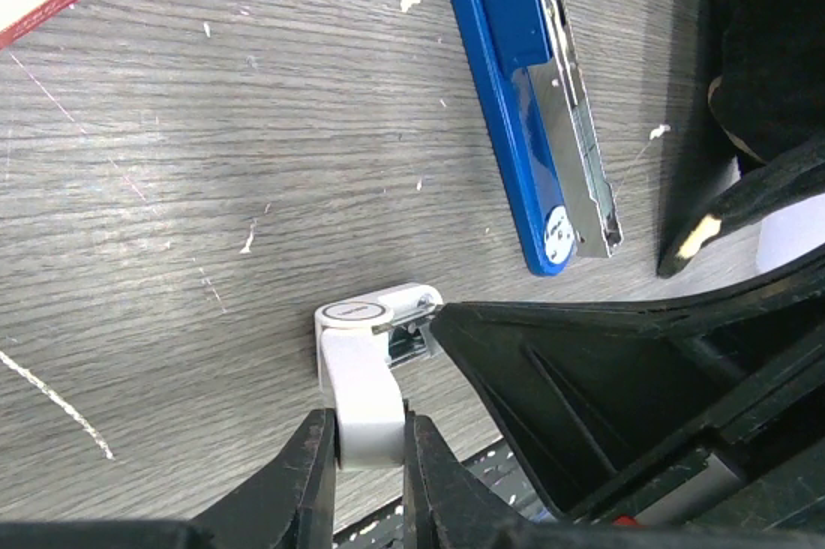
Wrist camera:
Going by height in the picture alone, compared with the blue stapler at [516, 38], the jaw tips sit lower.
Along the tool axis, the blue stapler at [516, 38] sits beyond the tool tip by 15.1 centimetres.
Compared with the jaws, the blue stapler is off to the right.
